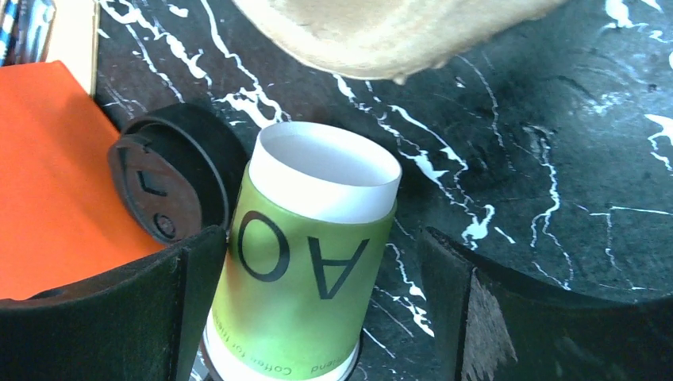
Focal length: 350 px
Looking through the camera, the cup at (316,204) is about 119 mm away.
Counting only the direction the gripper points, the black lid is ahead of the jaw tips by 51 mm.
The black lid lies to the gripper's left.
